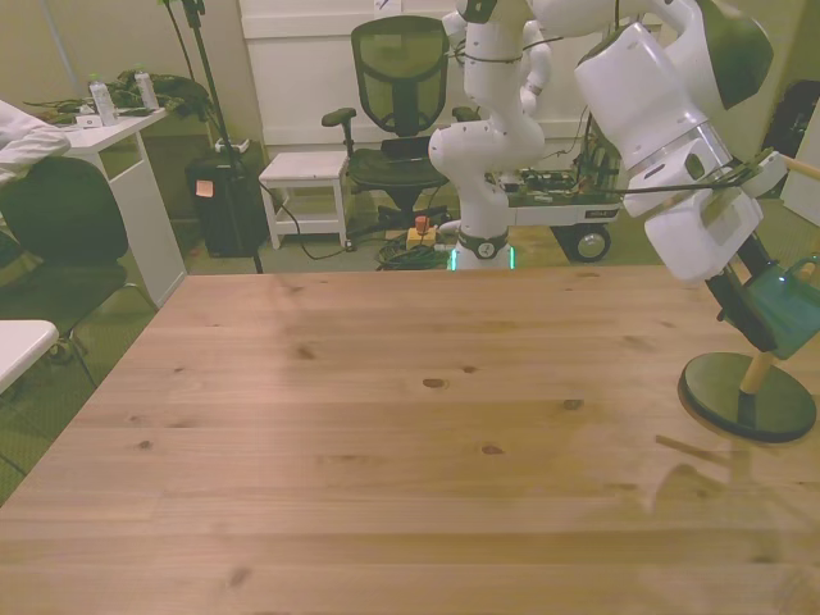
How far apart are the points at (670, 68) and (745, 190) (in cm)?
17.0
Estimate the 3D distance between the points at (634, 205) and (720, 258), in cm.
8.9
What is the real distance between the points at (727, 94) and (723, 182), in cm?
11.5
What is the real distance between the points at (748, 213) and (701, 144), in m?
0.12
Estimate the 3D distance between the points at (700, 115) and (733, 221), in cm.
11.0
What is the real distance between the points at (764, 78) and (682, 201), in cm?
20.8
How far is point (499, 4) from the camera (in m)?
0.80
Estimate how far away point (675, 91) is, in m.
0.49
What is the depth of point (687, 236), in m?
0.46
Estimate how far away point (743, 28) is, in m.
0.51
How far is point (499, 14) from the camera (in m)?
0.82
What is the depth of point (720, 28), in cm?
52.1
